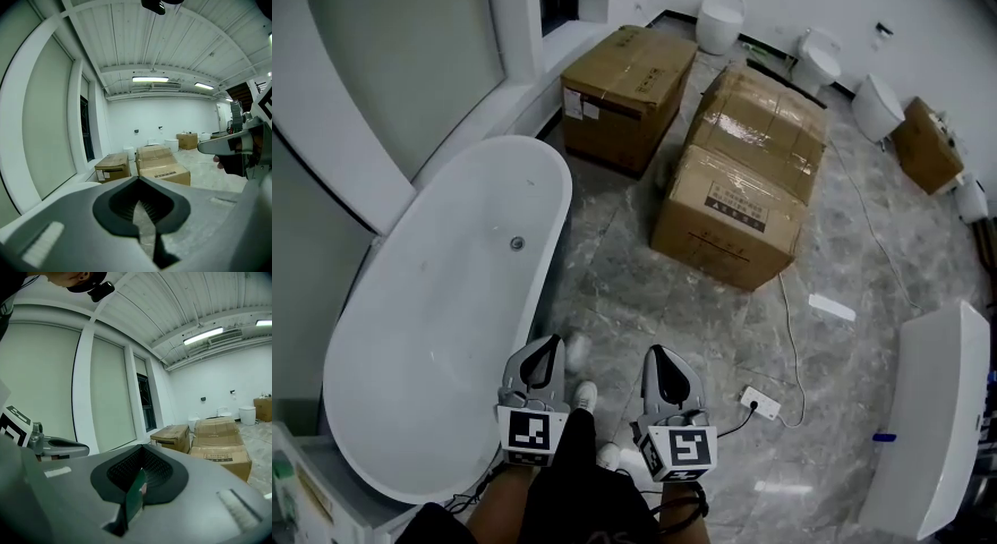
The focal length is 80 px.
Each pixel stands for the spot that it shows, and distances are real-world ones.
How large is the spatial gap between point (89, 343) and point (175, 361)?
10.362 feet

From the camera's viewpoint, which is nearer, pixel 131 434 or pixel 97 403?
pixel 97 403

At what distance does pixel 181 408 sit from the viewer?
278.3cm

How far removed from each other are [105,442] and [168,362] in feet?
10.928

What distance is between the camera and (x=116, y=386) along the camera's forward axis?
55.18 inches

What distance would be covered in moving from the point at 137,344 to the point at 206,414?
310.6 cm

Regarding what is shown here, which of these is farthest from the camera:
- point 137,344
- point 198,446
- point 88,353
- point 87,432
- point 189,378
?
point 189,378

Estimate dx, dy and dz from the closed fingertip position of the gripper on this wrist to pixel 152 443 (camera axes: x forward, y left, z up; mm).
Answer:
(1075, -254, -505)

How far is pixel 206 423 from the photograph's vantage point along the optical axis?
774mm

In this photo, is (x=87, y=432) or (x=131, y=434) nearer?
(x=87, y=432)

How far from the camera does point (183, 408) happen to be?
272.5cm

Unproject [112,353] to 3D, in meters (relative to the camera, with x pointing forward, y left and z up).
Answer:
(1.449, 0.493, 1.119)

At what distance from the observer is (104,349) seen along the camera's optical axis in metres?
1.315

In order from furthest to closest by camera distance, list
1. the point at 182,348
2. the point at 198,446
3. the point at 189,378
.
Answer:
the point at 189,378 → the point at 182,348 → the point at 198,446

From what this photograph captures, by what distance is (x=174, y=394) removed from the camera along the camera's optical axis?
2946 millimetres

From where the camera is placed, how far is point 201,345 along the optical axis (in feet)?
5.641

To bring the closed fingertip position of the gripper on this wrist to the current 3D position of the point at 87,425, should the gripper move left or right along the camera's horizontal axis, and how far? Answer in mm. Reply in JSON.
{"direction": "left", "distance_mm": 563}

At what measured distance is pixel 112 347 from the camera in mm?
1465

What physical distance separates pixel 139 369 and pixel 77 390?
5.481ft

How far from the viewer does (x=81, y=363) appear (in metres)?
0.871

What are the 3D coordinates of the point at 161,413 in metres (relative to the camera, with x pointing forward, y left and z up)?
(1.994, -0.646, -0.132)

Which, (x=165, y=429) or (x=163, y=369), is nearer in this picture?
(x=165, y=429)

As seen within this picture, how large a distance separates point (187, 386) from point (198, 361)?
1.053 metres

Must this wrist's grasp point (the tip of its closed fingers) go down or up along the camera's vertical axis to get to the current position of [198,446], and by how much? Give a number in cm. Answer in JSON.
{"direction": "down", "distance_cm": 37.6}

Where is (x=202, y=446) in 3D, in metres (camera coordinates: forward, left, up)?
(0.642, -0.690, -0.421)

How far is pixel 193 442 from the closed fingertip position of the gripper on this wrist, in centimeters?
98.1

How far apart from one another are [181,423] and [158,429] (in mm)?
1346
